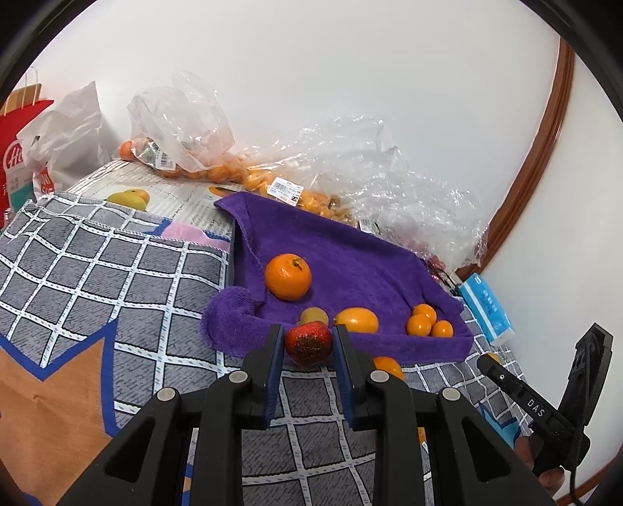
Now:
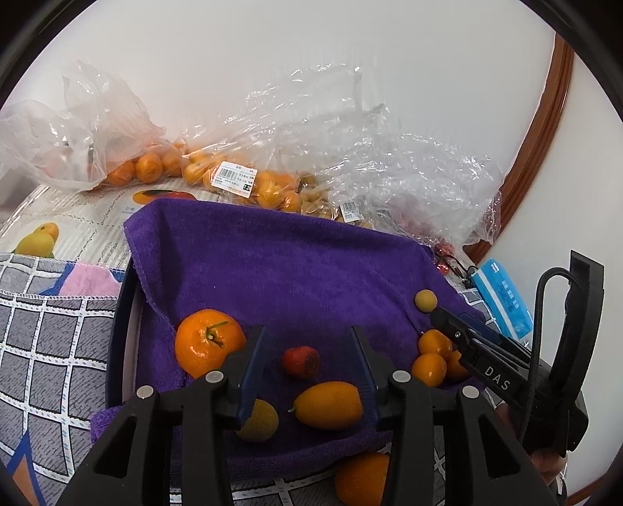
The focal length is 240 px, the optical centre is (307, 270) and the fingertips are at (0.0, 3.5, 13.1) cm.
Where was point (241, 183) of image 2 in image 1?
[290, 195]
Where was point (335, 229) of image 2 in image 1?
[356, 234]
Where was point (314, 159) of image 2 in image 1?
[342, 185]
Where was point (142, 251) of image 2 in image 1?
[242, 217]
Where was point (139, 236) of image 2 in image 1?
[237, 209]
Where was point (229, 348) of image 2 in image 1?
[304, 273]
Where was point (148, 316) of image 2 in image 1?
[240, 258]
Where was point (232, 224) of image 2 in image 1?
[289, 219]
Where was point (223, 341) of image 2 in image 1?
[302, 268]
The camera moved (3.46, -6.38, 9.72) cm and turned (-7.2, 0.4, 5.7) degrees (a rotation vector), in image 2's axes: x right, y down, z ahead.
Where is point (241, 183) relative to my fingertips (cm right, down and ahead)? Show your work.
Same point in image 1: (290, 195)
Lens distortion: too large to triangulate
Estimated depth ~ 27.3 cm
Right of the camera ~ -8.2 cm
Down from the camera ~ -10.7 cm
Offset = (right, down, depth) - fingertips = (-8.2, -10.7, 27.3) - (0.0, 3.5, 13.1) = (-8.2, -14.2, 14.2) cm
Would the fingertips close on that exact spot? no
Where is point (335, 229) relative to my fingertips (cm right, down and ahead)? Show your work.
Same point in image 1: (356, 234)
Lens distortion: small
Without the rotation = (356, 234) rotated by (7.2, -0.4, -5.7) degrees = (350, 198)
Disparity in y = 198 - 229 = -31 px
Pixels from centre = 198 - 270 = -72 px
Depth = (focal length * move down - pixels from centre * move ahead) / disparity = (240 * (-6.38) - (-72) * 9.72) / (-31) = (-1531.2 - (-699.84)) / (-31) = -831.36 / (-31) = 26.8 cm
Right of the camera ~ 3.2 cm
Down from the camera ~ -4.8 cm
Offset = (right, down, depth) - fingertips = (3.2, -4.8, 26.8) - (0.0, 3.5, 13.1) = (3.2, -8.3, 13.7) cm
Would the fingertips close on that exact spot? no
